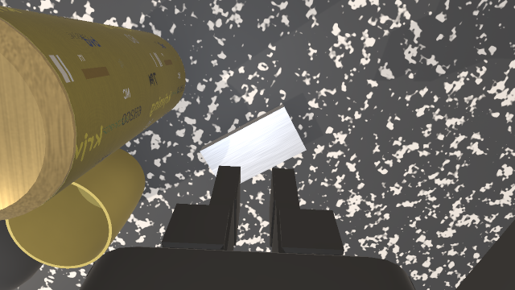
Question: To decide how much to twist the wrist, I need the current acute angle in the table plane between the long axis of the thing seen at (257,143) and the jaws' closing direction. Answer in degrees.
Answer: 31

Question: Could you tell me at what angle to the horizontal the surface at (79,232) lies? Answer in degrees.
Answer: 88

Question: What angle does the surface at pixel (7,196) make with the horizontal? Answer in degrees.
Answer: 0

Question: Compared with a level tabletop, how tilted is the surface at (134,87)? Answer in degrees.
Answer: 90

